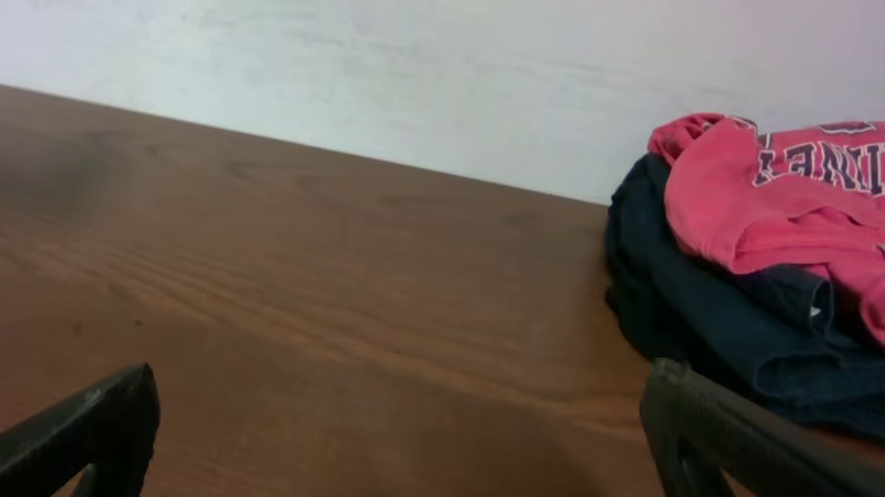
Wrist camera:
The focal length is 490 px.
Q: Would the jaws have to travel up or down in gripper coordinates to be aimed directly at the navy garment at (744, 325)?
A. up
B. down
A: B. down
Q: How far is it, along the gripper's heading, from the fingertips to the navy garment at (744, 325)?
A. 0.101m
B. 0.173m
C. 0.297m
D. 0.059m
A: B. 0.173m
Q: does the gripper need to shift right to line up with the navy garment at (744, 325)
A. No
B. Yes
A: B. Yes
